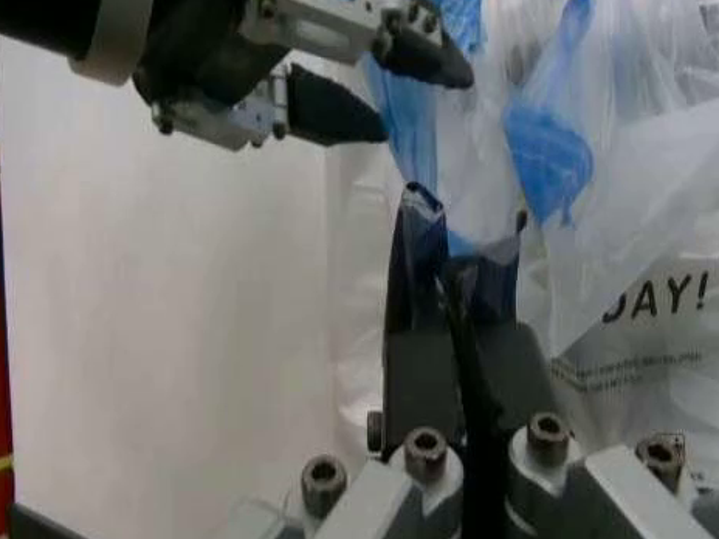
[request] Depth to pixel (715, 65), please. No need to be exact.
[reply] about 28 cm
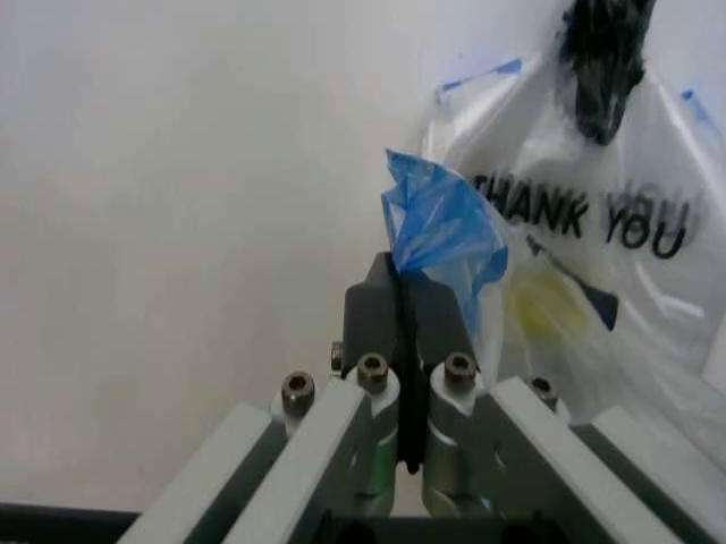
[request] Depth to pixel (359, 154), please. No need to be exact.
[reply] about 39 cm
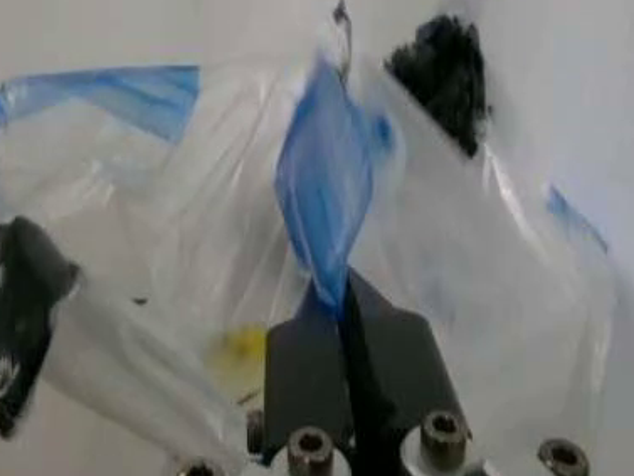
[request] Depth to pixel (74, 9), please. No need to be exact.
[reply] about 68 cm
